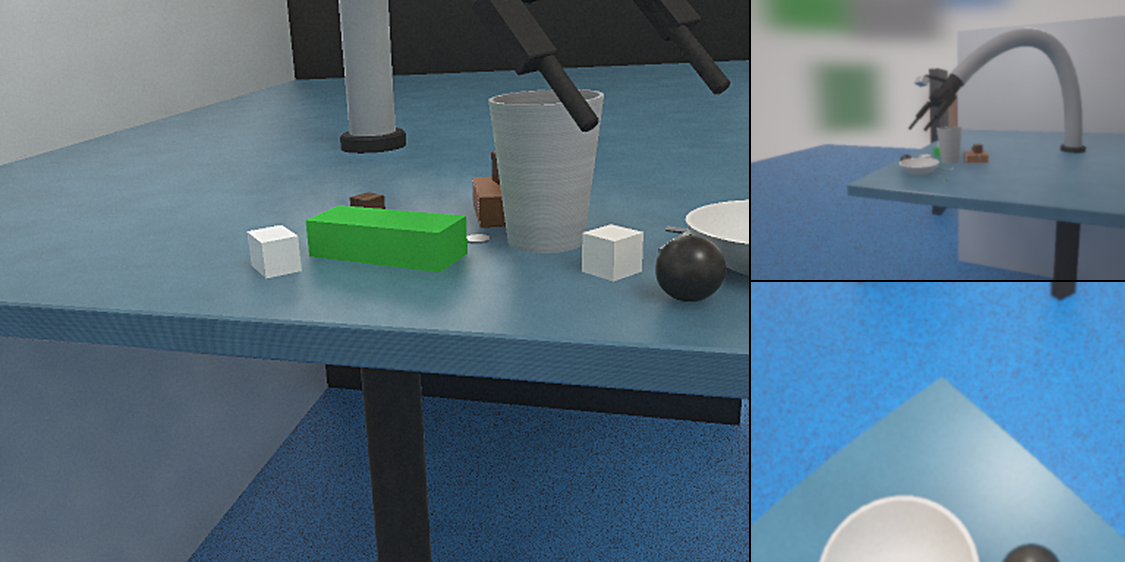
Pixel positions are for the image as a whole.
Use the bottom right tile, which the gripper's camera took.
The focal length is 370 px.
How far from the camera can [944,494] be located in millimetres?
287

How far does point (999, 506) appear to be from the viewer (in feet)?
0.88

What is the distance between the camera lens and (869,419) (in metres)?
1.64

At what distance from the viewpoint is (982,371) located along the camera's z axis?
1.66m

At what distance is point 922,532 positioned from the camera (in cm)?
26.0

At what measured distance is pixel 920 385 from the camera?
1695mm
